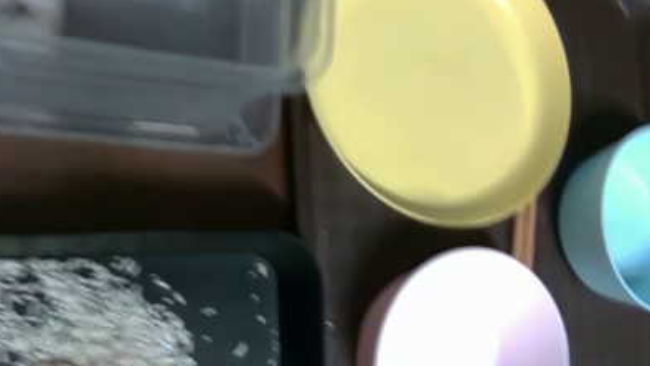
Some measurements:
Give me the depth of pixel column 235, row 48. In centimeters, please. Roughly 29.5 cm from the viewpoint.
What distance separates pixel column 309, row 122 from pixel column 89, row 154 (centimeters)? My estimate is 11.6 cm.
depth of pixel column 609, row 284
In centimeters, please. It's about 32.5 cm away.
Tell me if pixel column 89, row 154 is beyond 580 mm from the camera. No
